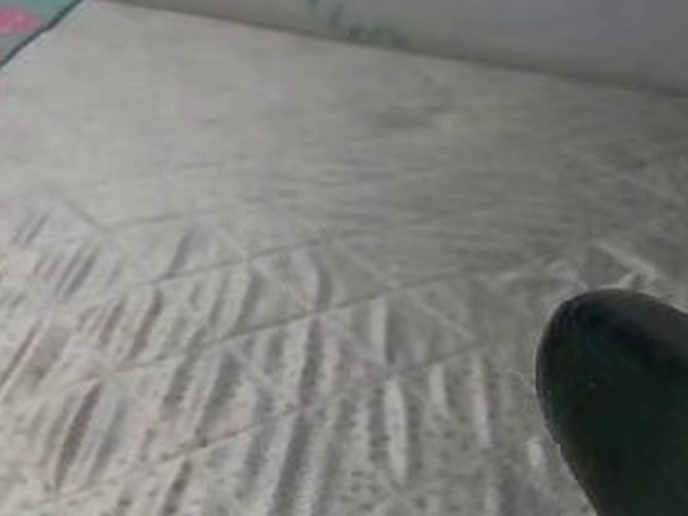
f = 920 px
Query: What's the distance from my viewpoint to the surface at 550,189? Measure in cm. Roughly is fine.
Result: Approximately 113cm
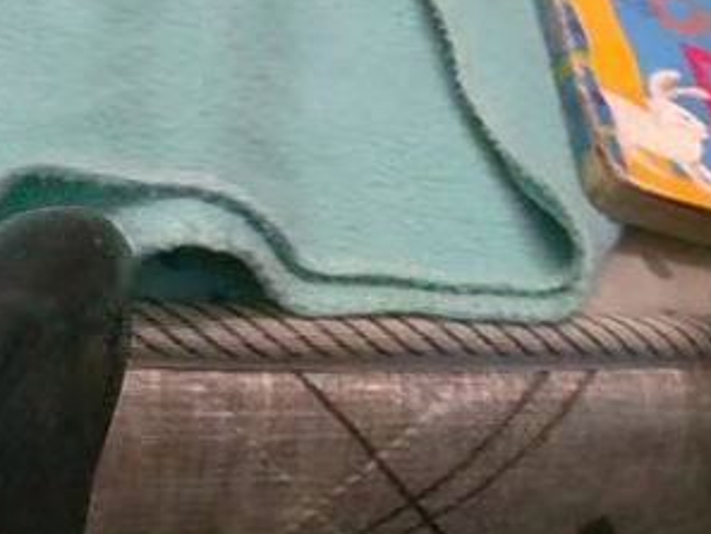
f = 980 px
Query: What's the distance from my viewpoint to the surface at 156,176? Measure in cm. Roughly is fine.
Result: Approximately 18cm
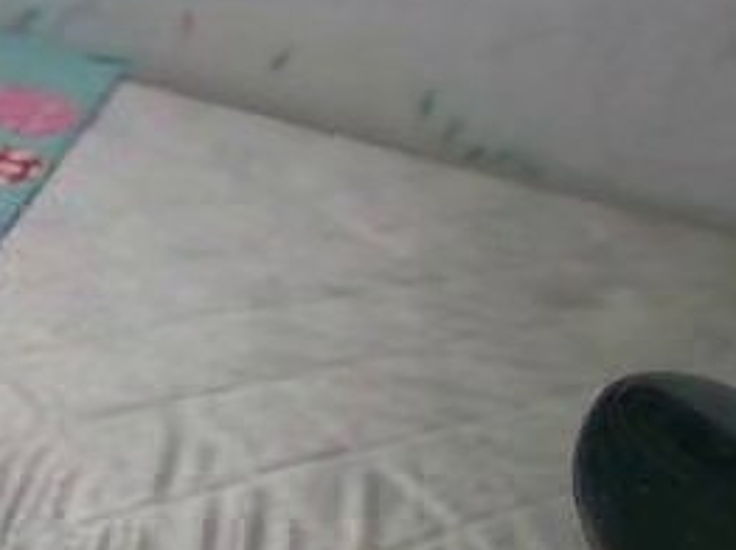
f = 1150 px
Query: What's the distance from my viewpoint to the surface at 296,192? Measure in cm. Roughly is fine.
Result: Approximately 125cm
